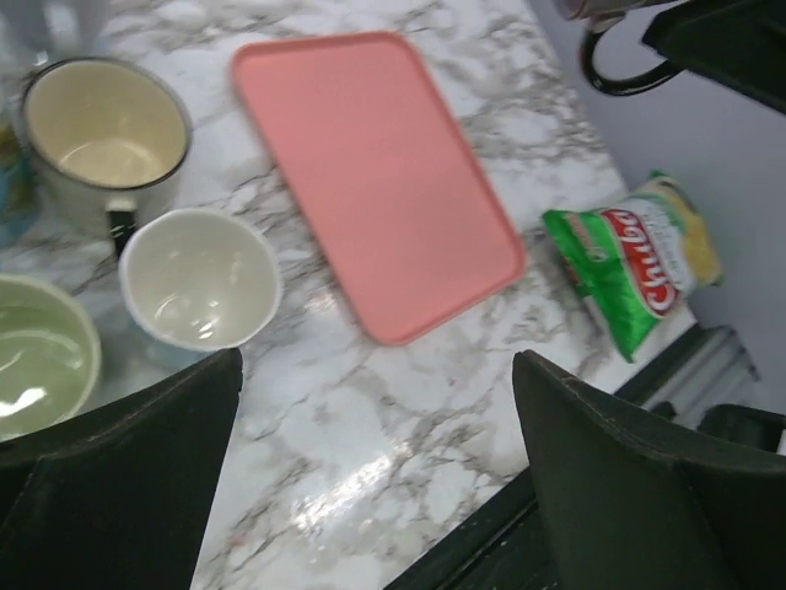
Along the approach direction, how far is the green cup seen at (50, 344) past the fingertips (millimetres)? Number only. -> 97
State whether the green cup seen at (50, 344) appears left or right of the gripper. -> left
